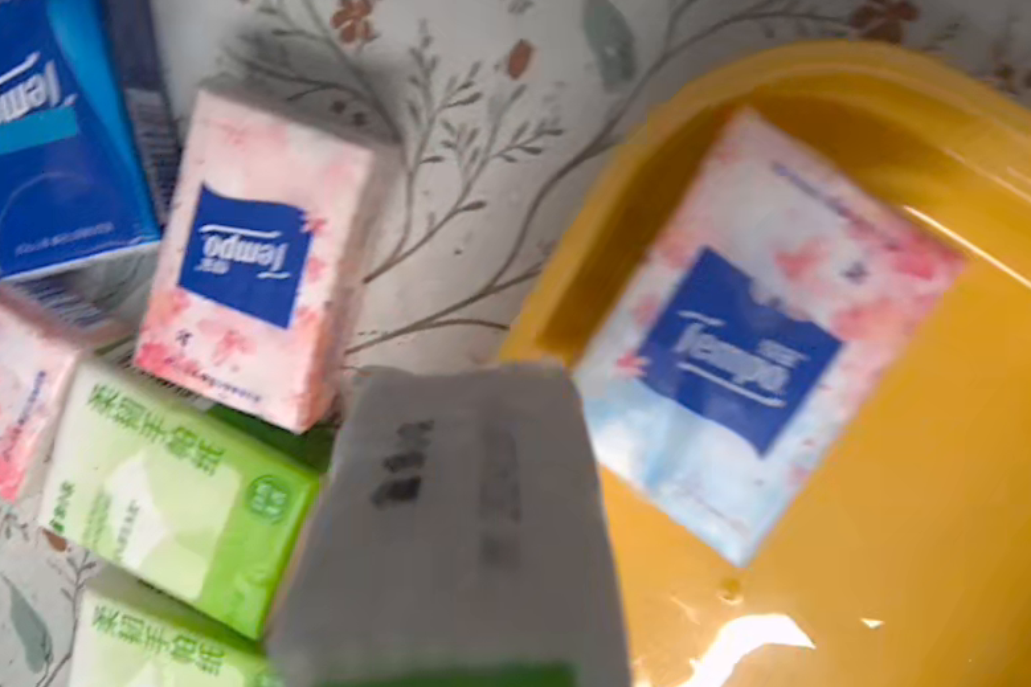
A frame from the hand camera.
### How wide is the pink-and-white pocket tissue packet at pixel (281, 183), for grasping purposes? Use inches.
2.1 in

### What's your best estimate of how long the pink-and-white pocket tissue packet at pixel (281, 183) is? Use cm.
7.4 cm

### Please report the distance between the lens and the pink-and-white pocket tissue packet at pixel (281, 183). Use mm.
231 mm

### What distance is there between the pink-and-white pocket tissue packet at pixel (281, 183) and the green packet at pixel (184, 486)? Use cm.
8.4 cm

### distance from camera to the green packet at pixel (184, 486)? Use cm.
24.7 cm

